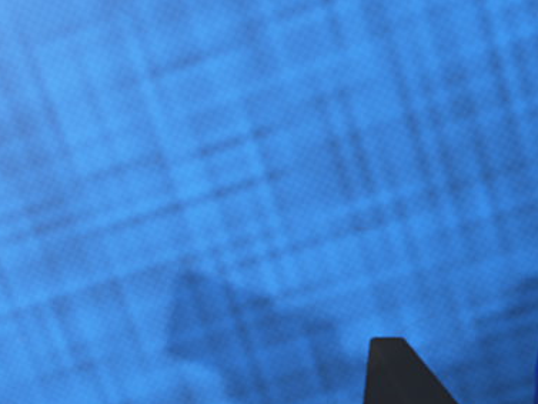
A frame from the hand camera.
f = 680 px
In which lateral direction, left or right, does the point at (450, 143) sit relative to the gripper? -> The answer is right.
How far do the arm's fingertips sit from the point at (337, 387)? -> My estimate: 3.5 inches.
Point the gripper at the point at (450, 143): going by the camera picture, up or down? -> Nudge it up.
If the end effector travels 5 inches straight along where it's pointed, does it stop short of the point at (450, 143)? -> no
